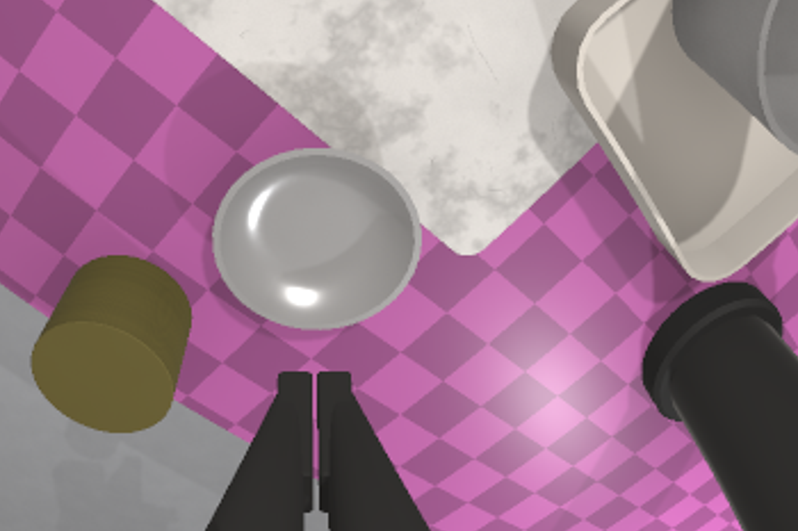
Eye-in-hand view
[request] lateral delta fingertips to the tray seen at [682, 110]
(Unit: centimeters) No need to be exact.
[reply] 17 centimeters right
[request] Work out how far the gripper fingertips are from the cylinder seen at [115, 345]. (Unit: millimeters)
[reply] roughly 128 millimeters
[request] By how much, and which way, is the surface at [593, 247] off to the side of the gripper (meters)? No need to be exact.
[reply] 0.13 meters right
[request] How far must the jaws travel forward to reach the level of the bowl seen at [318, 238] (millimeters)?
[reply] roughly 134 millimeters
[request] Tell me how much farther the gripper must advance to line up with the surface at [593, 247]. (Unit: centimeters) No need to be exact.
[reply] roughly 14 centimeters
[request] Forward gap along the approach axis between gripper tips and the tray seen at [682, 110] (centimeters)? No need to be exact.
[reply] roughly 13 centimeters
